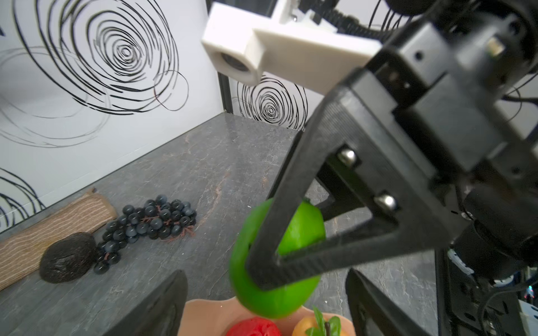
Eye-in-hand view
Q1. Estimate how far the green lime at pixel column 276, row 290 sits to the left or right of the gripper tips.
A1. 5 millimetres to the right

